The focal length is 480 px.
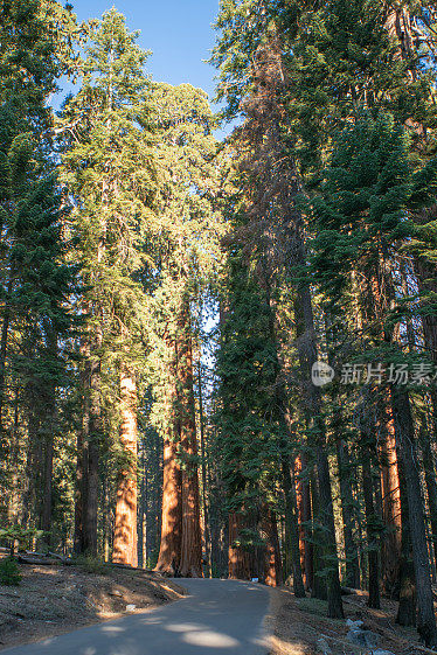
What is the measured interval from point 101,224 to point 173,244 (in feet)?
20.3

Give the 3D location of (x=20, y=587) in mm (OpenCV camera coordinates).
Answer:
(-3978, 5238, 8938)

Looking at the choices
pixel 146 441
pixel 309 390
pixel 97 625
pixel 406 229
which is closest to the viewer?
pixel 97 625

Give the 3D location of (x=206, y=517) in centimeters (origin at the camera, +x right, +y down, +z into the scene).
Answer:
(-90, 1389, 3376)

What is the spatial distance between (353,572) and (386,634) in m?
25.9

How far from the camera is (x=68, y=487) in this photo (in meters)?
40.1

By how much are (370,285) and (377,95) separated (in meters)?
6.06

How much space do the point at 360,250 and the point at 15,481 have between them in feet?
85.7

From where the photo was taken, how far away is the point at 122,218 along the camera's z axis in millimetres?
17745

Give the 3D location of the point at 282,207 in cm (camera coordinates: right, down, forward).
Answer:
(178, -338, 1431)

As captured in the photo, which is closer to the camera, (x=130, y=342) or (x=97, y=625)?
(x=97, y=625)

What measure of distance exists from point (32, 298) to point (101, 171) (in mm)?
8899

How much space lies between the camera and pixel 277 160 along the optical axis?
14562mm

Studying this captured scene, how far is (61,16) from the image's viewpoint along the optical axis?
734 inches

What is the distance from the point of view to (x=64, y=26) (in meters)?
19.1

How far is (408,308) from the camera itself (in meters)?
9.49

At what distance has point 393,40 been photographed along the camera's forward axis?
14.7 m

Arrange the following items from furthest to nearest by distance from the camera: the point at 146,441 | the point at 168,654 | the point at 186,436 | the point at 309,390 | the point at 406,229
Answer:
the point at 146,441
the point at 186,436
the point at 309,390
the point at 406,229
the point at 168,654

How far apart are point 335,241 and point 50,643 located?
8371 mm

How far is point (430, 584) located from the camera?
907 centimetres

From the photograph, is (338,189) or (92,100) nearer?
(338,189)

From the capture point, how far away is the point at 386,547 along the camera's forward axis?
1774 cm

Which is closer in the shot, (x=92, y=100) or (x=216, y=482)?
(x=92, y=100)
